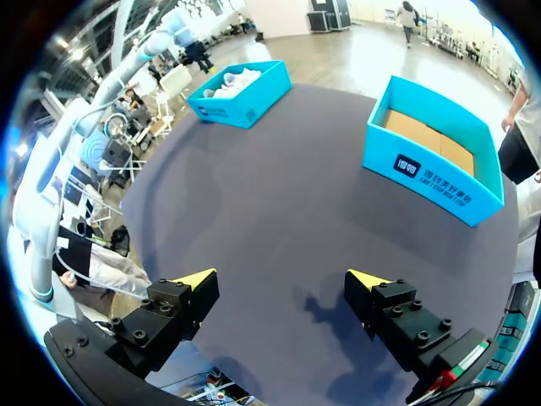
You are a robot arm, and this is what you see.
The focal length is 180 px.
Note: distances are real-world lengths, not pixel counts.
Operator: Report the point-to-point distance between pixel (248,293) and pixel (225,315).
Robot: Around 0.089 metres.
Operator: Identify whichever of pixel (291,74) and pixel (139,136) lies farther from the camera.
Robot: Pixel (291,74).
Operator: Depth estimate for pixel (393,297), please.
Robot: Around 0.063 metres.
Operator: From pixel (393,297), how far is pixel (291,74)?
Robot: Around 3.065 metres.
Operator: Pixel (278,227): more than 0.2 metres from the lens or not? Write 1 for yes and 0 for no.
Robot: 1
